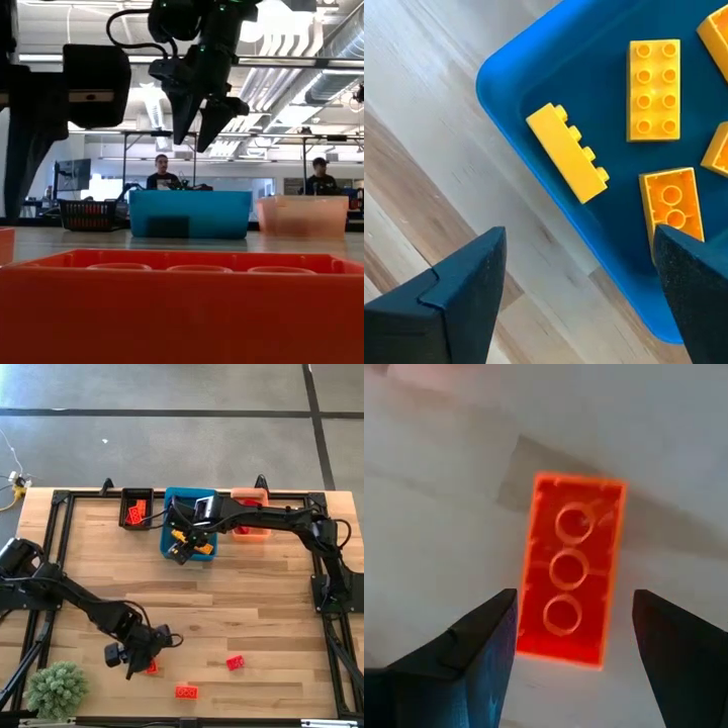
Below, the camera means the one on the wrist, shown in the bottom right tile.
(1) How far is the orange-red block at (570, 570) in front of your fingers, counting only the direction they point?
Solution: 1.0 centimeters
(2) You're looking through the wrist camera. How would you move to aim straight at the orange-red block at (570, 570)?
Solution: 0.3 centimeters to the left, 0.8 centimeters up
